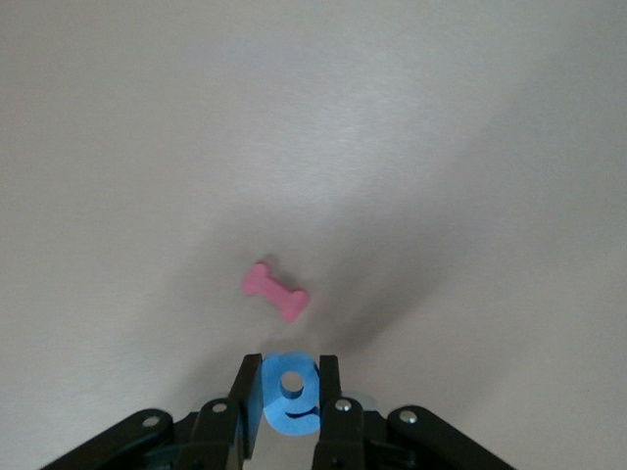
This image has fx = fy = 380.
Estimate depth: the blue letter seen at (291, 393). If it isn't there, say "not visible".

Around 6.1 inches

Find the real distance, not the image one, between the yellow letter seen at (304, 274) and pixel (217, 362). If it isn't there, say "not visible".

not visible

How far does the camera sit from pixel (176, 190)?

Around 7.2 inches

